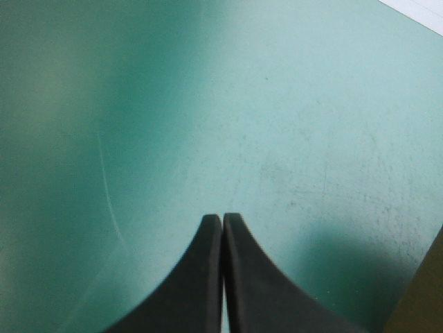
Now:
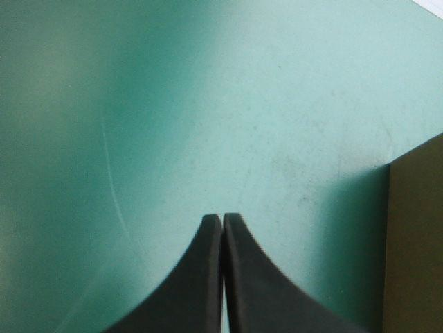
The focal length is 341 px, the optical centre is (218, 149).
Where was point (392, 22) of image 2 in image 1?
[376, 32]
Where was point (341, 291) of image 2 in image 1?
[329, 291]
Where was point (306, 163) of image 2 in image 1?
[294, 170]
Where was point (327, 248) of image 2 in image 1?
[314, 250]
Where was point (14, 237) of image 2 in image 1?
[15, 247]
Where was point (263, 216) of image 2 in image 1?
[252, 221]
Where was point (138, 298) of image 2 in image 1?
[134, 302]
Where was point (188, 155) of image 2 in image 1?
[180, 165]
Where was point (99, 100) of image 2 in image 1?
[94, 116]
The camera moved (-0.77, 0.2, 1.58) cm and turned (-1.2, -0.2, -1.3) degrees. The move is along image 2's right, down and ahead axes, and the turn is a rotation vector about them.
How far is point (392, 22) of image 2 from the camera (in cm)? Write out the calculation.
In image 1: (376, 32)
Lens distortion: small
Corrected for the turn = (376, 32) rotated by (1.2, 0.2, 1.3) degrees = (381, 27)
Disparity in x = 381 - 392 = -11 px
Pixels from centre = 381 - 218 = 163 px
Depth = (focal length * move right - pixels from centre * move ahead) / disparity = (341 * (-0.77) - 163 * 1.58) / (-11) = (-262.57 - 257.54) / (-11) = -520.11 / (-11) = 47.3 cm
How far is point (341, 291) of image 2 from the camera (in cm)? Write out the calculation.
In image 1: (329, 291)
Lens distortion: small
Corrected for the turn = (329, 291) rotated by (1.2, 0.2, 1.3) degrees = (326, 285)
Disparity in x = 326 - 341 = -15 px
Pixels from centre = 326 - 218 = 108 px
Depth = (focal length * move right - pixels from centre * move ahead) / disparity = (341 * (-0.77) - 108 * 1.58) / (-15) = (-262.57 - 170.64) / (-15) = -433.21 / (-15) = 28.9 cm
